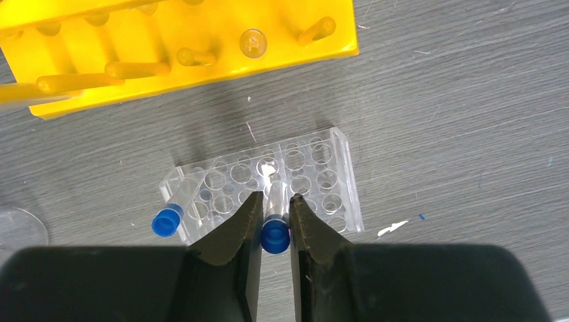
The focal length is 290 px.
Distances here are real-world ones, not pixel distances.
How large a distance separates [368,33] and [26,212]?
0.304 m

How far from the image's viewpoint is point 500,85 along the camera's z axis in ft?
0.723

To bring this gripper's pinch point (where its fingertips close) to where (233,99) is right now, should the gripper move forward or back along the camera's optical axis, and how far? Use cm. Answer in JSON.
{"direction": "forward", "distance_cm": 6.7}

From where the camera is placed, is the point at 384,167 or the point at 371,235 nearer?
the point at 384,167

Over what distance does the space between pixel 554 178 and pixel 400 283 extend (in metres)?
0.311

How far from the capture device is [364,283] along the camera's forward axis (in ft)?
0.102

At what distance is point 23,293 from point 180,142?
0.203 m

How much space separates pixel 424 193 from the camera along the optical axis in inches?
9.75

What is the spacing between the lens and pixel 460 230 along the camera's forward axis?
0.261m

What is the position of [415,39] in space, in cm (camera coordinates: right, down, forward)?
(9.7, -9.0, 20.8)

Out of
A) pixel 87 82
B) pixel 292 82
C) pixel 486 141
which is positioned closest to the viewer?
pixel 87 82

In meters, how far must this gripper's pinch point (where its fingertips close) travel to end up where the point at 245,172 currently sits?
0.084

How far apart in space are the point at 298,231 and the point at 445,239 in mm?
228

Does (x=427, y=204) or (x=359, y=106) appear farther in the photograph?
(x=427, y=204)

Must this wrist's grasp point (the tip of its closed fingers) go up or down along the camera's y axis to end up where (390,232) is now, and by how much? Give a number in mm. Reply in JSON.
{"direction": "down", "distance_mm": 43}

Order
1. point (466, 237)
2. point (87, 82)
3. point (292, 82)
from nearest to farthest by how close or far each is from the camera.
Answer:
point (87, 82)
point (292, 82)
point (466, 237)

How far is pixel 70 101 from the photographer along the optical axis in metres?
0.199

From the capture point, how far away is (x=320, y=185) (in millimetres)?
236

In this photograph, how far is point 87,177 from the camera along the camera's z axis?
23.0 centimetres

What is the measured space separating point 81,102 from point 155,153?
6.0 cm

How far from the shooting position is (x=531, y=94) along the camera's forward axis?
224mm

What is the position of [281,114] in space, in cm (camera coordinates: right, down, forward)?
(0.0, -3.8, 22.1)

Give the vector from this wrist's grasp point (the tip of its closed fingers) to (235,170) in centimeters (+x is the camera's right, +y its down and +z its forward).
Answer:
(-3.3, -1.4, 8.0)

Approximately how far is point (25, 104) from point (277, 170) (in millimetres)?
159

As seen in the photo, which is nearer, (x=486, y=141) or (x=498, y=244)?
(x=486, y=141)

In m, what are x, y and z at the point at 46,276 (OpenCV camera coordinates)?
(-0.026, 0.012, 0.032)

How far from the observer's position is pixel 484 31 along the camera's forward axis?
208 mm
